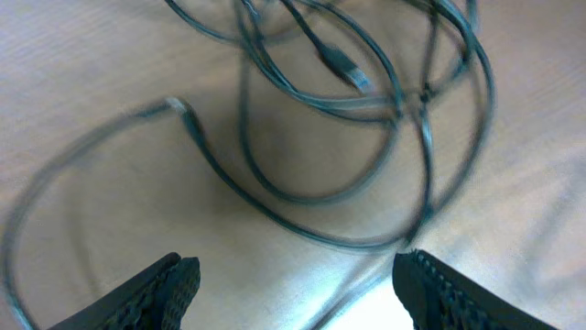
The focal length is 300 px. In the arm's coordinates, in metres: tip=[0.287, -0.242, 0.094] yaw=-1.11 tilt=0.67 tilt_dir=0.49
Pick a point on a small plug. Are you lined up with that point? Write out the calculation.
Small plug: at (336, 60)
Where the gripper would land if lowered vertically: (297, 249)
Offset right in the picture ≈ 0.028 m
Offset up in the picture ≈ 0.133 m
Picture right, in the arm's axes = (cos(yaw), sin(yaw)) = (cos(-1.11), sin(-1.11)) = (0.445, -0.896)
Picture up, in the arm's axes = (-sin(yaw), cos(yaw)) = (0.896, 0.445)
Move = offset right * picture right + offset up * picture up = 0.028 * (0.445, -0.896) + 0.133 * (0.896, 0.445) = (0.132, 0.034) m
New position = tip + move = (0.287, -0.242) + (0.132, 0.034) = (0.419, -0.208) m
Length of the move = sqrt(0.132^2 + 0.034^2) = 0.136 m
Lined up (within 0.02 m)? 0.136 >= 0.02, so no
